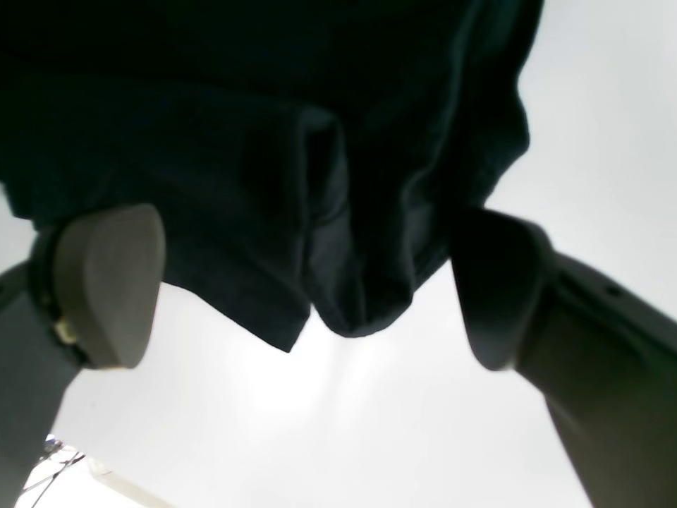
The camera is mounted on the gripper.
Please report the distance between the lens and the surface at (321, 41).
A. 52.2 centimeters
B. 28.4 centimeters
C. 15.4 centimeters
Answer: C. 15.4 centimeters
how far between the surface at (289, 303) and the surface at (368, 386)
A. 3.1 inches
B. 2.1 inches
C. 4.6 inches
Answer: A. 3.1 inches
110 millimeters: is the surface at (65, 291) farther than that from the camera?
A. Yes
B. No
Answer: B. No
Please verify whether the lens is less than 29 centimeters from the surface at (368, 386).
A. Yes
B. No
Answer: A. Yes
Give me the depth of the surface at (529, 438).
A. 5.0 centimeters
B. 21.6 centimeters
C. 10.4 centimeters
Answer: B. 21.6 centimeters
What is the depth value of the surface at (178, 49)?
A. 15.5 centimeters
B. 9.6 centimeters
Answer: A. 15.5 centimeters
